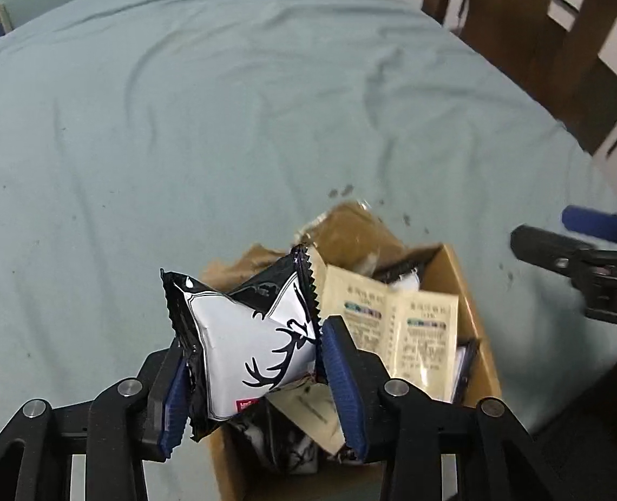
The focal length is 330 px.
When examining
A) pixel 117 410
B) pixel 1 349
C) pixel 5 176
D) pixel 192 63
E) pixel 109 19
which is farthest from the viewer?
pixel 109 19

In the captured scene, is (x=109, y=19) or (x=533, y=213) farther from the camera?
(x=109, y=19)

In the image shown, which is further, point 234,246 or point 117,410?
point 234,246

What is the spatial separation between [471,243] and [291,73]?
0.29 m

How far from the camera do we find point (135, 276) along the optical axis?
0.24 m

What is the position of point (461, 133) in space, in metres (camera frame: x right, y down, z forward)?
(0.193, -0.140, 0.363)

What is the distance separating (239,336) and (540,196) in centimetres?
39.7

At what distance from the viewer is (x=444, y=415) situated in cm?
7.3

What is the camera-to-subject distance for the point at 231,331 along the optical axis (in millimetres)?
99

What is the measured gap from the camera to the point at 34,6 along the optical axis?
867 mm

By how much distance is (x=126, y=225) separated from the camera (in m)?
0.27

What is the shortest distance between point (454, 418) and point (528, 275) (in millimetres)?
280

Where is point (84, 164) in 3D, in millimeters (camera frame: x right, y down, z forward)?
(-239, -92, 293)

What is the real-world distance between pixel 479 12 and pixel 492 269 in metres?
0.54

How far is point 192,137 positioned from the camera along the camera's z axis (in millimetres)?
320

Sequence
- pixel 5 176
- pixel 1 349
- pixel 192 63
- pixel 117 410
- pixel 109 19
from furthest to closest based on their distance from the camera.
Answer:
pixel 109 19, pixel 192 63, pixel 5 176, pixel 1 349, pixel 117 410

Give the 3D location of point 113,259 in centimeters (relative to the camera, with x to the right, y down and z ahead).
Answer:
(-16.5, 0.9, 24.9)

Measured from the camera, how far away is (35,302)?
0.22m

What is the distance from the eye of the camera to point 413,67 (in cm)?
41.9

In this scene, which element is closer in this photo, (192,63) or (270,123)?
(270,123)

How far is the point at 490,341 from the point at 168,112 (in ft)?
1.33

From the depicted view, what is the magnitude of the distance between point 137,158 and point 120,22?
41.4 cm

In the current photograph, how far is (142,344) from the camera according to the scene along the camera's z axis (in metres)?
0.22
